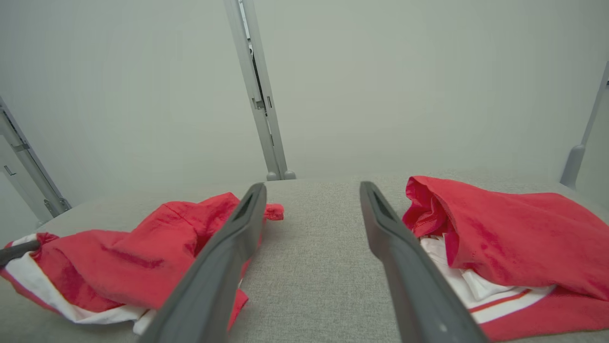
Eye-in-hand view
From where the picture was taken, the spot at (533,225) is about 23.0 centimeters away.
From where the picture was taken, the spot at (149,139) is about 86.3 centimeters away.
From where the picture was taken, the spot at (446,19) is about 59.7 centimeters away.
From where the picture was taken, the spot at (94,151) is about 91.6 centimeters away.
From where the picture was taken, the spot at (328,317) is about 21.9 centimeters away.
